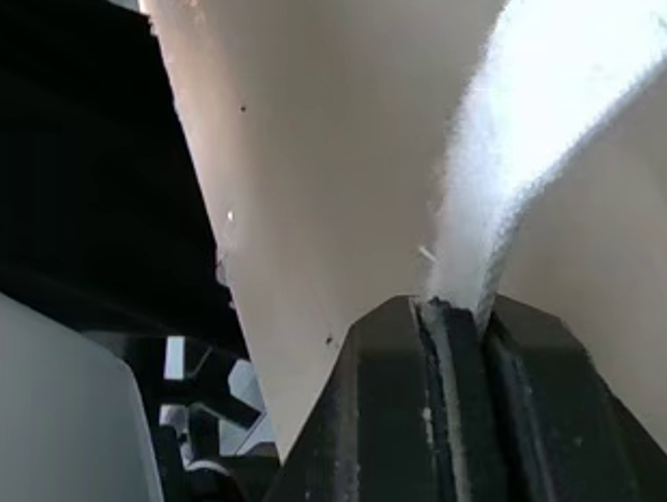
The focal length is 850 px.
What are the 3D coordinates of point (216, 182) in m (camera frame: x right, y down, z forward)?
(-0.029, -0.017, 0.214)

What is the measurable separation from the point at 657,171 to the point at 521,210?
0.034 meters

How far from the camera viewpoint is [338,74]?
0.573 ft

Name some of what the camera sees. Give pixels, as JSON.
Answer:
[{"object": "coarse woven white cloth strap", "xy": [569, 82]}]

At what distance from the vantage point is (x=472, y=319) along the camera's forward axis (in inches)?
3.37

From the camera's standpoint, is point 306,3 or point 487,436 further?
point 306,3

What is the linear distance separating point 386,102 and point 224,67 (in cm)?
7.3

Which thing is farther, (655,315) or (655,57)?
(655,315)

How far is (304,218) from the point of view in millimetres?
177

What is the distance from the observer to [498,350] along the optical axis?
78 millimetres

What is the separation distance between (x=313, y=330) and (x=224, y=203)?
0.053 m

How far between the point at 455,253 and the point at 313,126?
0.300ft

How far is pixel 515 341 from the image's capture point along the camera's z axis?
7.8cm

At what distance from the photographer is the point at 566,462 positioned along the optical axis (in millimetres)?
62

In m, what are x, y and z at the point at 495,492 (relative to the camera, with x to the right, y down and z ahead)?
(0.012, 0.018, 0.063)

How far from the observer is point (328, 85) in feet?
0.581

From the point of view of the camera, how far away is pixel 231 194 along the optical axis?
0.206 meters

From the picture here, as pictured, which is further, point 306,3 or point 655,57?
point 306,3
